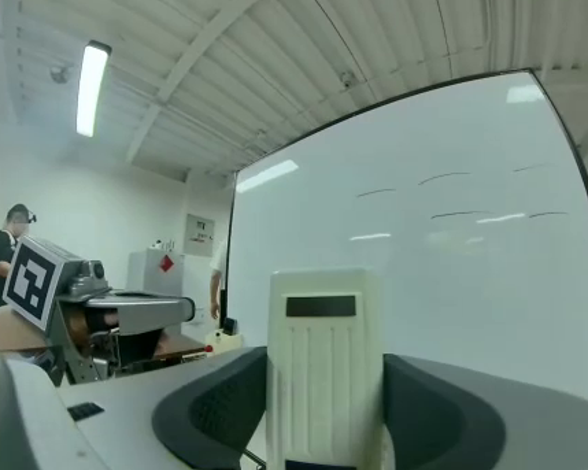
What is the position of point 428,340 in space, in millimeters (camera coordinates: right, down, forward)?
(279, 224, 346)

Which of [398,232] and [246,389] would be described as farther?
[398,232]

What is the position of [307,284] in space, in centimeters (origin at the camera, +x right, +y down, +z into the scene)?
(0.6, 2.3, 9.3)

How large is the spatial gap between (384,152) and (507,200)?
0.328 m

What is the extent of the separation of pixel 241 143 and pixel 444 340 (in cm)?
274.6

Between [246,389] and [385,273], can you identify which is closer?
[246,389]

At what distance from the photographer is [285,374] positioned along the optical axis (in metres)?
0.077

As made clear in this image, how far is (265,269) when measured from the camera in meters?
0.729

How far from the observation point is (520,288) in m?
0.246

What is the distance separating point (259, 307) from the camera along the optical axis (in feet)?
2.340

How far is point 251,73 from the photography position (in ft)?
5.122

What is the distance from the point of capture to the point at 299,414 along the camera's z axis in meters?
0.068

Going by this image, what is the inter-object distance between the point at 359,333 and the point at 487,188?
477 millimetres

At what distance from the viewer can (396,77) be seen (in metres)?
1.395

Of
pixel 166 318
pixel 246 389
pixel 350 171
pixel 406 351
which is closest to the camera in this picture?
pixel 246 389

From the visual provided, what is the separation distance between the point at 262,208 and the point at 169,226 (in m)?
2.744

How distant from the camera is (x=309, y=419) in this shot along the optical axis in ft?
0.217

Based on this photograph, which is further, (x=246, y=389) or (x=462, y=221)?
(x=462, y=221)

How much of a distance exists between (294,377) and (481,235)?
0.457m

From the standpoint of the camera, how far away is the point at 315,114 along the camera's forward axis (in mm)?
1971

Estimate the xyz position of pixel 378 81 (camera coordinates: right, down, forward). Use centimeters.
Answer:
(67.4, -134.3, 147.8)

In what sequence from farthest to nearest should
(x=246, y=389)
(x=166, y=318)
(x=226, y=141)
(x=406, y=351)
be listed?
1. (x=226, y=141)
2. (x=406, y=351)
3. (x=166, y=318)
4. (x=246, y=389)

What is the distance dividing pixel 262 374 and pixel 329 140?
2.283 ft
